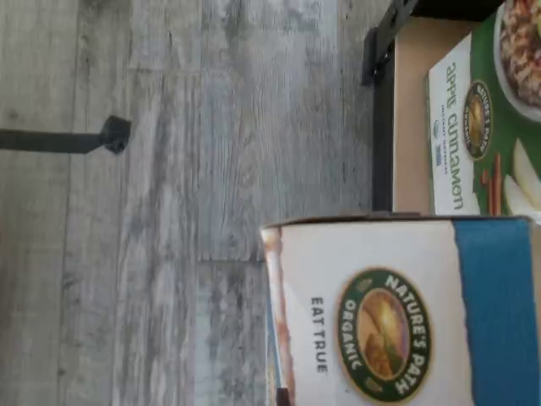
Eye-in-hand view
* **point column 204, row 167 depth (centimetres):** 48
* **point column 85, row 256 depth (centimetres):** 46
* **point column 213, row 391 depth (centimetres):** 45
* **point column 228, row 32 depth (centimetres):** 49
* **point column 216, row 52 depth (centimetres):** 49
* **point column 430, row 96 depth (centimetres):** 40
